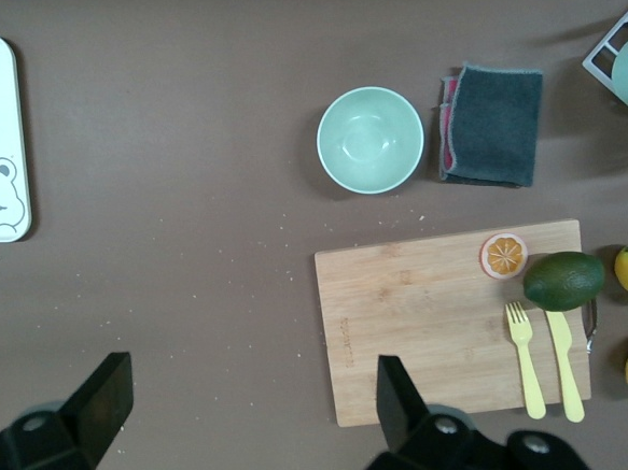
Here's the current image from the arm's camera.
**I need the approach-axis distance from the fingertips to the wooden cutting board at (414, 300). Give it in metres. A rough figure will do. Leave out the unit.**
0.35

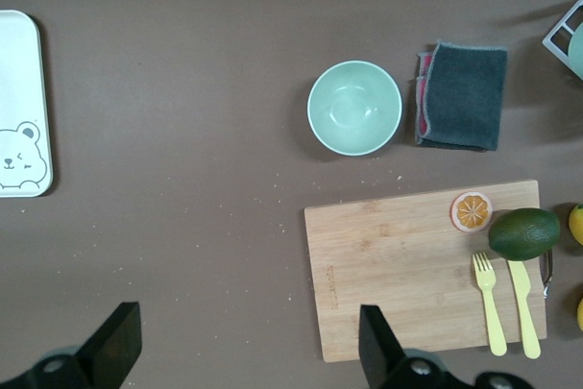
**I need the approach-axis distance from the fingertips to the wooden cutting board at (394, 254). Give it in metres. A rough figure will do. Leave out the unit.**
0.36

